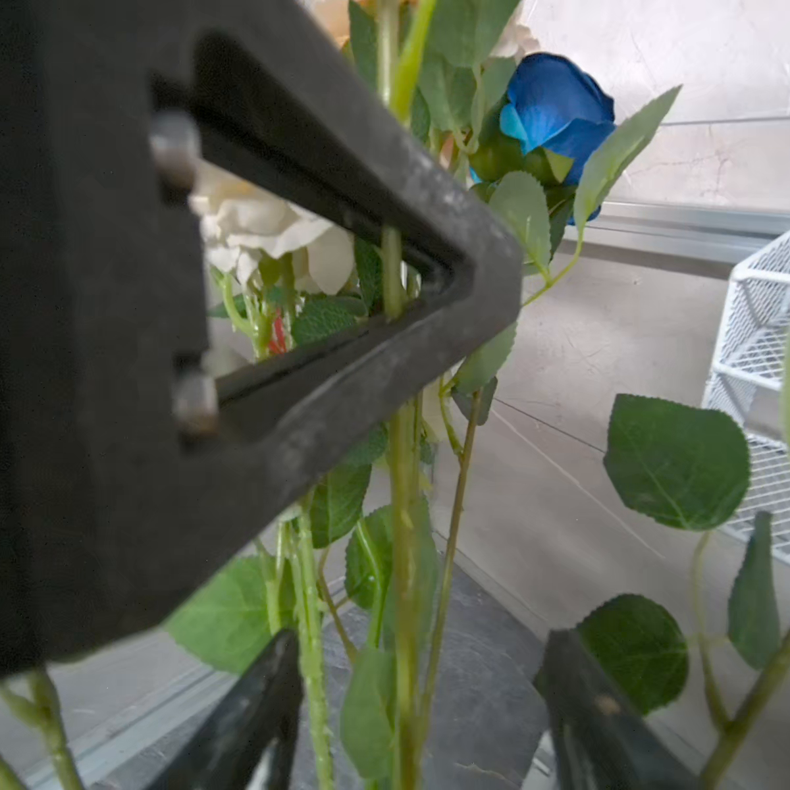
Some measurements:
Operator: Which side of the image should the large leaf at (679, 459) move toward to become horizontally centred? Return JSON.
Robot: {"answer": "left"}
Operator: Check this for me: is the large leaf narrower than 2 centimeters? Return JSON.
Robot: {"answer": false}
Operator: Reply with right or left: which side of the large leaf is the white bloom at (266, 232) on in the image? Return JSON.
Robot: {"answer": "left"}
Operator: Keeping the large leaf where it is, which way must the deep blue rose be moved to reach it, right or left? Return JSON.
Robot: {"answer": "right"}
